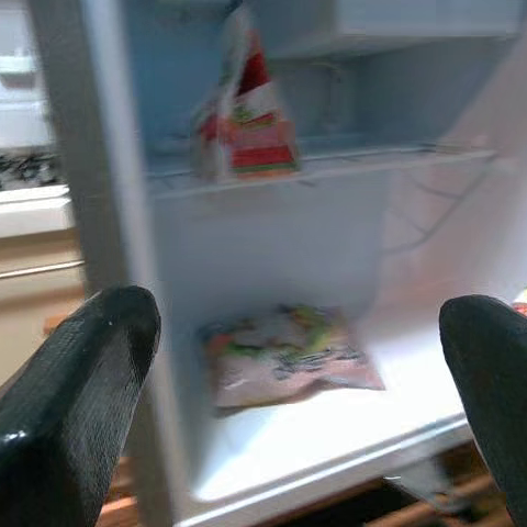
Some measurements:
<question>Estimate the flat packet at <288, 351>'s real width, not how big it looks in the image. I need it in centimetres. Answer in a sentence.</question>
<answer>The width across the flat packet at <288, 351> works out to 14.7 cm.</answer>
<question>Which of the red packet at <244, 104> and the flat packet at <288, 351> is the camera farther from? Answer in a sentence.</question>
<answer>Comparing the red packet at <244, 104> with the flat packet at <288, 351>, the object at greater depth is the flat packet.</answer>
